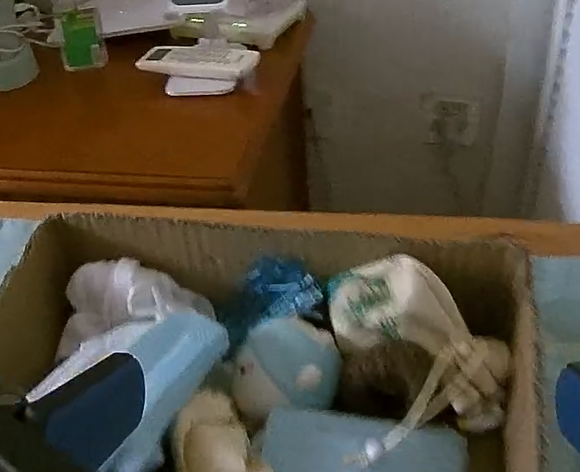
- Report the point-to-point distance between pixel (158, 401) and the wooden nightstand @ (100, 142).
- 0.432 metres
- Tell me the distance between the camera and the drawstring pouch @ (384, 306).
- 0.259 metres
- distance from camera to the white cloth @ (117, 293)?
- 0.293 metres
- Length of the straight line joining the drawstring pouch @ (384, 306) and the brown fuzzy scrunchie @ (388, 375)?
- 0.029 metres
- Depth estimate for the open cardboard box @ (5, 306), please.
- 0.266 metres
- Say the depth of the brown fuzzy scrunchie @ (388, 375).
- 0.260 metres
